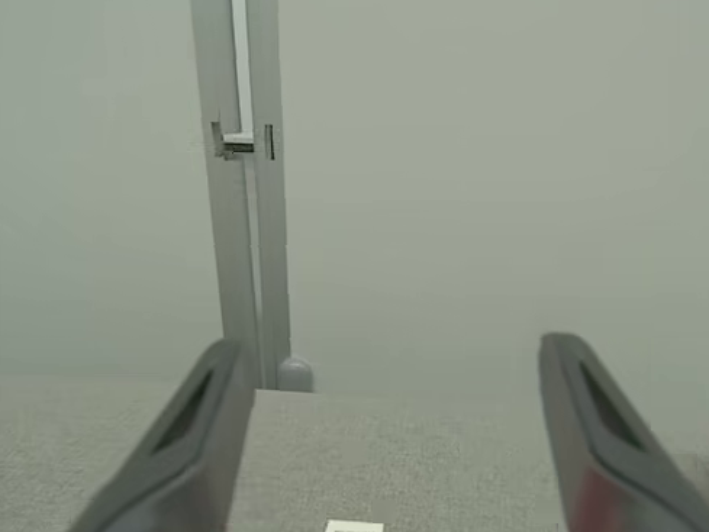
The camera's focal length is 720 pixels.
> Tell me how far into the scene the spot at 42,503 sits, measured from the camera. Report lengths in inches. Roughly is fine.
15
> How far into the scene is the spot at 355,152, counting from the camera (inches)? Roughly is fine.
29
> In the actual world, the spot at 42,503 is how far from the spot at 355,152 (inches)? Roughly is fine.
18
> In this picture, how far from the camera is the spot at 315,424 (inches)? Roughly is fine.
18
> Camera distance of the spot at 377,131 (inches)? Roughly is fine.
28
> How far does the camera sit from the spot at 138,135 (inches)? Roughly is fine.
29
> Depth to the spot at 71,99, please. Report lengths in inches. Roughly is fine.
29
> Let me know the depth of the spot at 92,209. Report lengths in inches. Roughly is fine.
31
